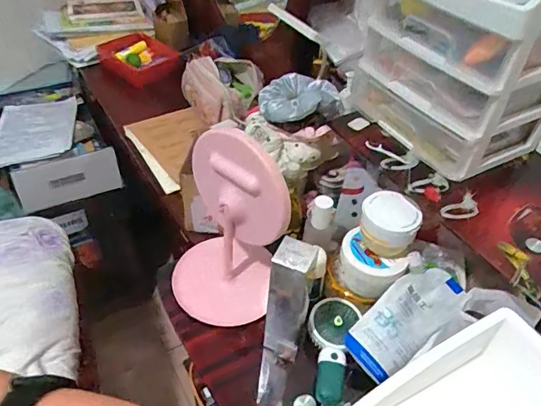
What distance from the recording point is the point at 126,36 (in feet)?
4.108

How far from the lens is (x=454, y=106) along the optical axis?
2.026 feet

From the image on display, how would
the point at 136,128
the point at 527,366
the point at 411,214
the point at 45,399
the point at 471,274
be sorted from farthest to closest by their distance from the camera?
the point at 136,128, the point at 471,274, the point at 411,214, the point at 527,366, the point at 45,399

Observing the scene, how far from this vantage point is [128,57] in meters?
1.253

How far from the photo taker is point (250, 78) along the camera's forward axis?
39.67 inches

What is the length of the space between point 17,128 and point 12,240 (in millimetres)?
546

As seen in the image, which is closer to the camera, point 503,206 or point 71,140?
point 503,206

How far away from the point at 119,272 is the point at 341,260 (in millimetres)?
856

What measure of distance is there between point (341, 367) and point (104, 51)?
101.5 cm

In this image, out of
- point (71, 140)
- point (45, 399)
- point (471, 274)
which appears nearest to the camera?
point (45, 399)

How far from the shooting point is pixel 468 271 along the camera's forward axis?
0.700 meters

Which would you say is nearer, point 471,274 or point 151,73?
point 471,274

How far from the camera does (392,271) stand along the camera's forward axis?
0.638 m

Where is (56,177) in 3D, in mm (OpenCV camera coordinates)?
(-508, -60, 1084)

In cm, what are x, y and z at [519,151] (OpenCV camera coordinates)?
(36.0, -7.5, 66.9)

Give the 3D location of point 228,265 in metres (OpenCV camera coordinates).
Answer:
(-0.068, 0.102, 0.743)

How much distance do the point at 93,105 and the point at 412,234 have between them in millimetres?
1145

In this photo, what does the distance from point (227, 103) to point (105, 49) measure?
0.455 meters

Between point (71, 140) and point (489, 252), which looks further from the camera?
point (71, 140)

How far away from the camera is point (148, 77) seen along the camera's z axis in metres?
1.293

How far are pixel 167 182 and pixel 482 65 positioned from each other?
0.668m

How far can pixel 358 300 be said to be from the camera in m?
0.695

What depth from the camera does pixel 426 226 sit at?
0.708 meters
